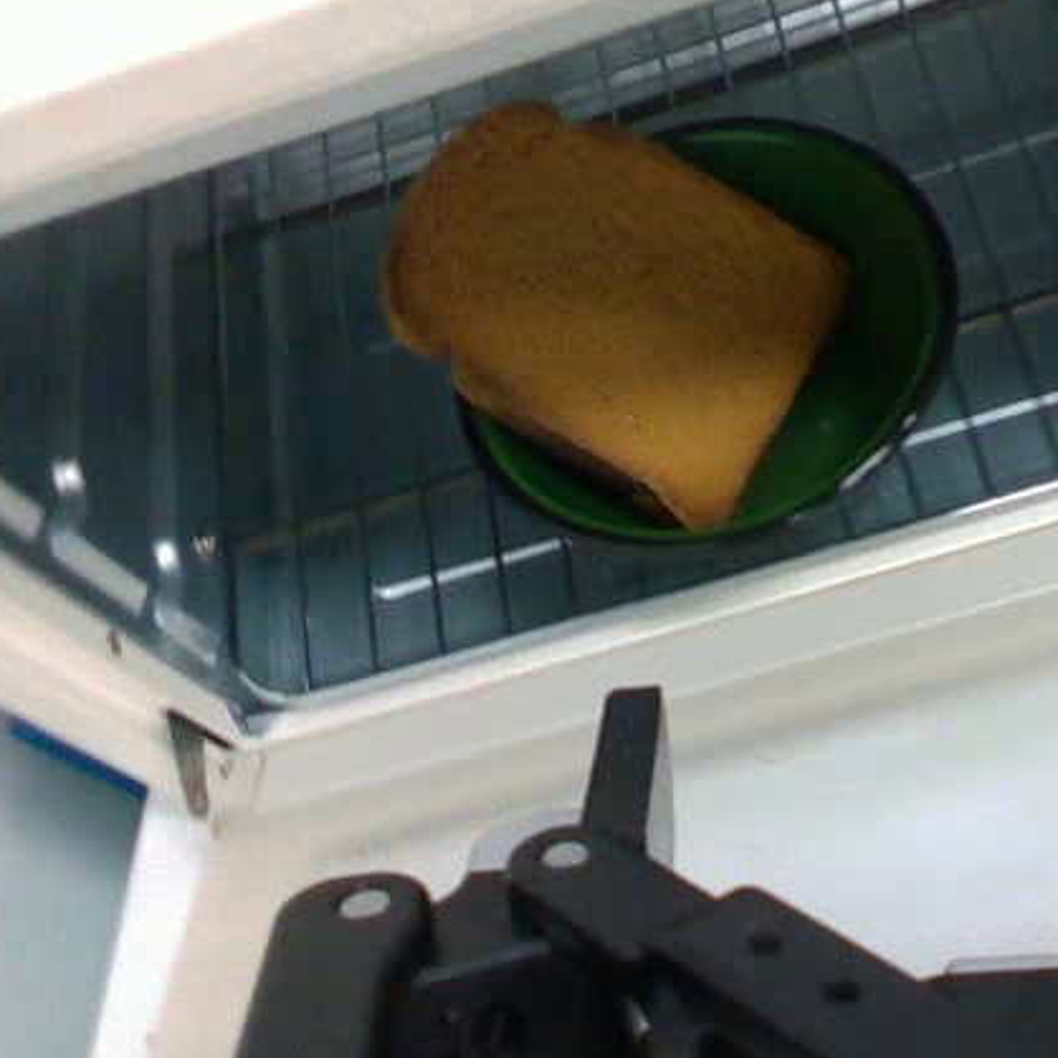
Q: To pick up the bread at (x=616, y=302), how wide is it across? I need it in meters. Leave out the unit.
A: 0.140
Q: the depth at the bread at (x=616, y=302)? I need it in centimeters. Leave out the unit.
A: 49.9
